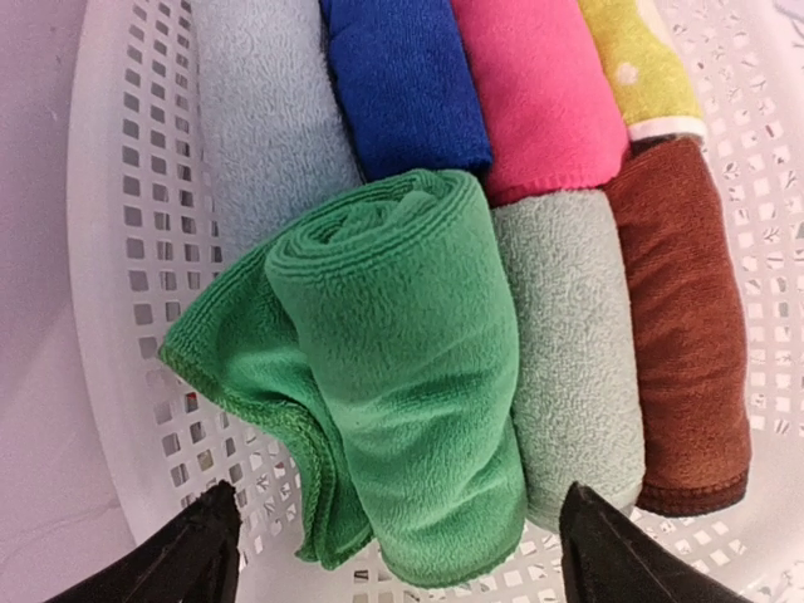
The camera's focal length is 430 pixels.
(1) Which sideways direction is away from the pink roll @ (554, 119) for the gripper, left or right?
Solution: left
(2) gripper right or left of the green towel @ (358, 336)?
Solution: right
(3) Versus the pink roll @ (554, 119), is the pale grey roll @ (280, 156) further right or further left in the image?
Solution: left
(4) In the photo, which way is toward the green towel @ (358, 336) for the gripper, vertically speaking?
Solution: up
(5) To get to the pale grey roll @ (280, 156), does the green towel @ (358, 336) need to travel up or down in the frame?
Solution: up
